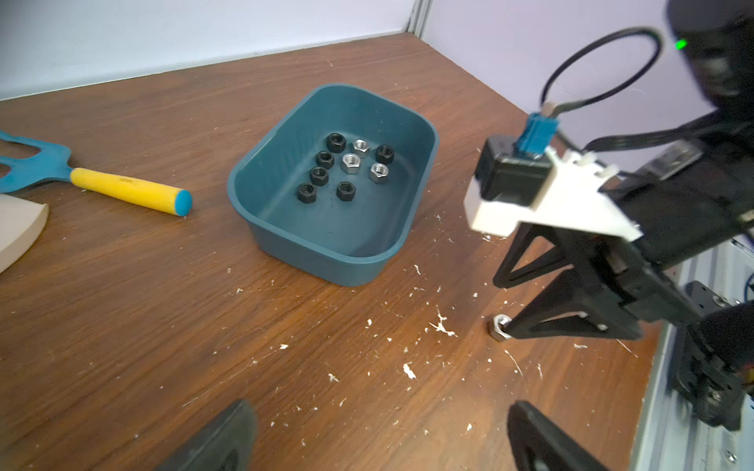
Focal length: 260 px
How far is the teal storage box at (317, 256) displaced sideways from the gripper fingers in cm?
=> 5.0 to the left
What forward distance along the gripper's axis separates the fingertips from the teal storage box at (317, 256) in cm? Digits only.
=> 13.6
